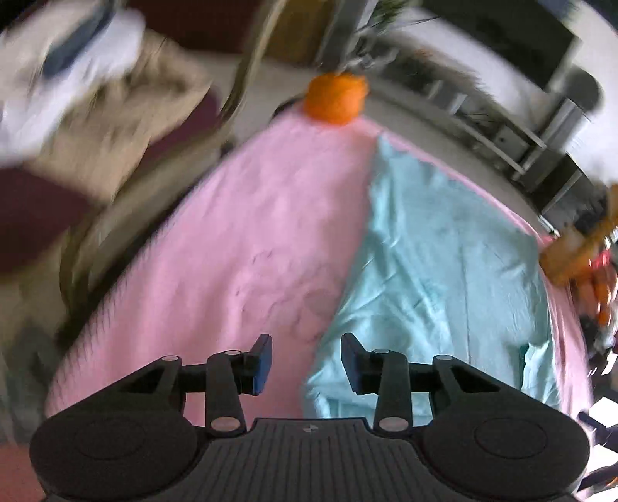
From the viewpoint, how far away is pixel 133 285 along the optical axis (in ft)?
0.630

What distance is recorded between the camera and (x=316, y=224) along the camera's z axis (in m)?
0.286

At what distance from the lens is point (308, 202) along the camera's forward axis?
0.996 ft

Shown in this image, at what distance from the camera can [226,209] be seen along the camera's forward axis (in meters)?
0.265

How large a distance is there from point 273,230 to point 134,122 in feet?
0.608

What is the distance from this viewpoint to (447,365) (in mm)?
85

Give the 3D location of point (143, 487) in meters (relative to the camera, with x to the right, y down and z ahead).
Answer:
(-0.031, 0.040, 0.035)

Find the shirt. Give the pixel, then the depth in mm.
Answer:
(443, 270), 296 mm

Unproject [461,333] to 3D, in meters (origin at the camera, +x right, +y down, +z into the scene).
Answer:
(0.145, 0.059, 0.248)

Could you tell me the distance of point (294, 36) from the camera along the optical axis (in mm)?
1544

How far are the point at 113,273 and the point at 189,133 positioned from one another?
0.201 metres

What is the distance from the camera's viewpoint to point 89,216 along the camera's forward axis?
18.7 cm

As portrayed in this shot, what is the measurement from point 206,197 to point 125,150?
0.321ft

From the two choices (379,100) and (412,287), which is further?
(379,100)

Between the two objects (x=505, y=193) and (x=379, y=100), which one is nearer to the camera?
(x=505, y=193)

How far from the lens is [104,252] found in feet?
0.674

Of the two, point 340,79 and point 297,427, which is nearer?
point 297,427

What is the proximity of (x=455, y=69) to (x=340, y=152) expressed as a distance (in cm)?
207.1
